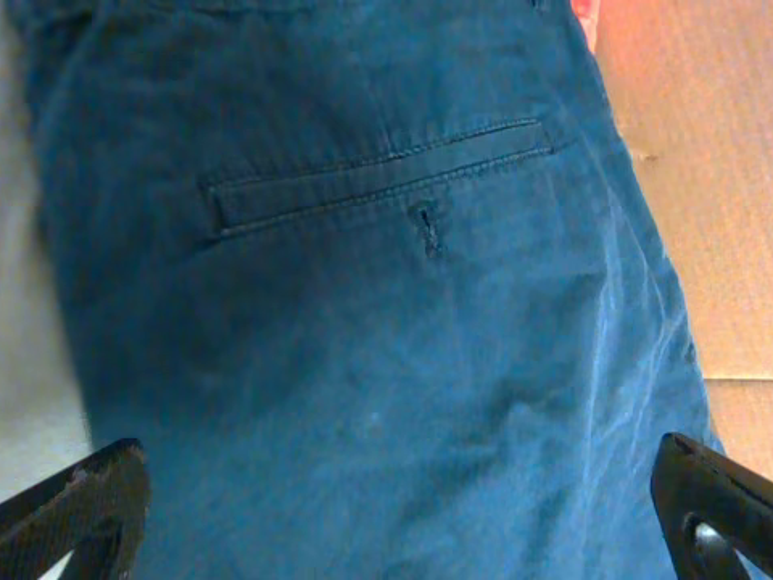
(1) After the wrist spins the camera 180 degrees about its viewing axis, where does the welt pocket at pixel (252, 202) appear, right or left?
Solution: right
(2) If the robot's rightward approach in the camera view was meant to end in line with the welt pocket, which error did it make, stopped short or overshot?
Solution: overshot
